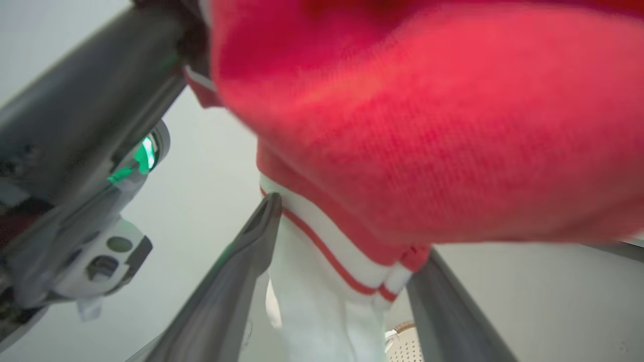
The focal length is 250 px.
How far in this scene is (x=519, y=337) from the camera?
1.642 ft

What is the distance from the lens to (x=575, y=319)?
19.69 inches

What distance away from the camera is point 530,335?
0.498m

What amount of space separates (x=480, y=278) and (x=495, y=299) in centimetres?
6.3

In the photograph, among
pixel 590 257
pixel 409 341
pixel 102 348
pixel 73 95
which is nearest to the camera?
pixel 73 95

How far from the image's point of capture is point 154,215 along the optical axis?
552 mm

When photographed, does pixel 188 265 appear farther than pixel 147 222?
Yes

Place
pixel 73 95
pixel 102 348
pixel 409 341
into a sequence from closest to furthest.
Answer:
pixel 73 95, pixel 409 341, pixel 102 348

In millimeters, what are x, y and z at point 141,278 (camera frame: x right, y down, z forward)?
(-422, 232, 564)

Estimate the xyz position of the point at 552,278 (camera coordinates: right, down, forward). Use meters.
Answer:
(0.567, 0.243, 0.583)

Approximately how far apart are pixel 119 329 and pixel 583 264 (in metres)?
1.145

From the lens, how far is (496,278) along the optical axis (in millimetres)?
619

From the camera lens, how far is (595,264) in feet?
1.921

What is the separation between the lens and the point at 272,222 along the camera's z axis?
0.095m

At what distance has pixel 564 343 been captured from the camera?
46.9cm

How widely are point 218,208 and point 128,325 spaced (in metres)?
0.340

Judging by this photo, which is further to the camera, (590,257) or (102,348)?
(590,257)

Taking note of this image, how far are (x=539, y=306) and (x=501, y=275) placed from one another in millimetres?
100

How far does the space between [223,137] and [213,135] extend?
2.5 centimetres

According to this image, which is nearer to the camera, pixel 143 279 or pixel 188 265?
pixel 143 279

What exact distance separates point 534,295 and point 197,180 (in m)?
0.848

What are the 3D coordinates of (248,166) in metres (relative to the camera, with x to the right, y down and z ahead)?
(-0.201, -0.036, 0.679)

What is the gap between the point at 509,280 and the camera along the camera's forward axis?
60.9 centimetres
